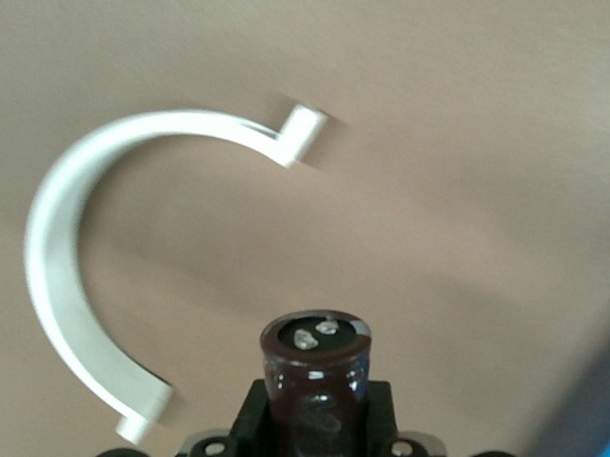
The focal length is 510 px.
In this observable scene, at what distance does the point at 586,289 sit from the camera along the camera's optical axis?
226 mm

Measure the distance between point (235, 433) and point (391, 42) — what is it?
16.3cm

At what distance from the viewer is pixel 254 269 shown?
0.840 ft

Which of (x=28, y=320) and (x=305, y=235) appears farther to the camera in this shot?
(x=28, y=320)

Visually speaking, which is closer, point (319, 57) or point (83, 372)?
point (319, 57)

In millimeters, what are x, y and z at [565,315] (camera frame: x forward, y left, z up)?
(231, -124, -41)

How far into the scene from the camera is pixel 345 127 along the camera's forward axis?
22.6 centimetres

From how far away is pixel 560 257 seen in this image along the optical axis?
224 mm

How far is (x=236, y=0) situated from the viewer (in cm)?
22.0

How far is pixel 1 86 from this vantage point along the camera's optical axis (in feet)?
0.830

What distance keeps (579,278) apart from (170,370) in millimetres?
215

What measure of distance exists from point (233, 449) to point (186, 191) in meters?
0.154

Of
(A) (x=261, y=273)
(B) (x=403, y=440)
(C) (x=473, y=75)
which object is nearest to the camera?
(B) (x=403, y=440)

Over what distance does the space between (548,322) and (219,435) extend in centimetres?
17.5

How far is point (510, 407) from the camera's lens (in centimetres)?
25.2

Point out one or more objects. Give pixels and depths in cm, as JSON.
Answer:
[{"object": "white curved bracket", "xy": [55, 269], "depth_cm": 26.0}]

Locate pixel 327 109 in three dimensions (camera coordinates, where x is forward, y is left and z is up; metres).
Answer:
(0.226, -0.010, 0.052)

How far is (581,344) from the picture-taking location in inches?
9.20
